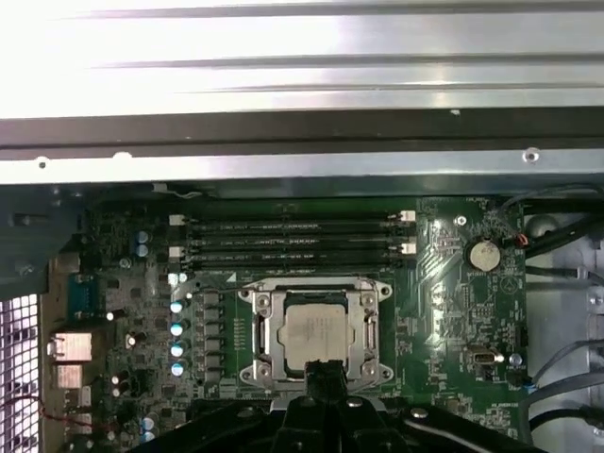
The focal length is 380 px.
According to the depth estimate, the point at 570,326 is 265 mm from the camera.
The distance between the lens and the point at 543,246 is 260 mm.
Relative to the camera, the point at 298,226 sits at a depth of 252 mm.
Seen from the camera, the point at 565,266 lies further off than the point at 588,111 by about 168 mm.
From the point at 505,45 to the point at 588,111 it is 216 mm.
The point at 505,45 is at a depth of 275 mm.
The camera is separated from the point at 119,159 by 105 mm.
